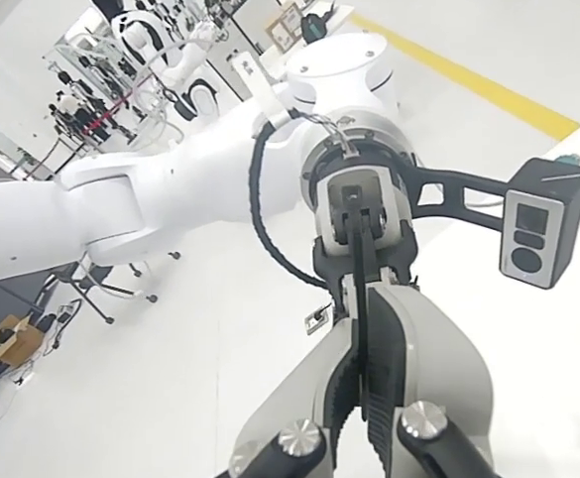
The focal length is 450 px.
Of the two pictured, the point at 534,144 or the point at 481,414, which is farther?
the point at 534,144

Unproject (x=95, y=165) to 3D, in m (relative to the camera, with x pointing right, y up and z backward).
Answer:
(-0.181, 0.063, -0.482)

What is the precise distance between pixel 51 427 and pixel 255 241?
6.247 ft

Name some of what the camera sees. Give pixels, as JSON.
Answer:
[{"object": "black zip tie", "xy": [365, 263]}]

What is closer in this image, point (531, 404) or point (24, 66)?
point (531, 404)

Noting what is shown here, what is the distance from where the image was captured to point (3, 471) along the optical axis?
316.5 cm

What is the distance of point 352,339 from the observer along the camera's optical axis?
0.113 metres

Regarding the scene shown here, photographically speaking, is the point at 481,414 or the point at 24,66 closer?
the point at 481,414

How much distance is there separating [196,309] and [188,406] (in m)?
0.768

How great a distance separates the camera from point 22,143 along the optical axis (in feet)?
23.826

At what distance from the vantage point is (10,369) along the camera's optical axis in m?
4.755

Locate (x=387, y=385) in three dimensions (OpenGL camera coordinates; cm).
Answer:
(2.5, -3.7, -10.4)

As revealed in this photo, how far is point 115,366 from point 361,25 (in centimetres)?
363.8

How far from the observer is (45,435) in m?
3.103

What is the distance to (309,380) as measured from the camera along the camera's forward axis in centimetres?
10.0

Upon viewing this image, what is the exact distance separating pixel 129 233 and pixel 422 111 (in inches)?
96.83

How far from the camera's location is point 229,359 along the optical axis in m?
2.235

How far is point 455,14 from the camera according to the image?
10.528ft
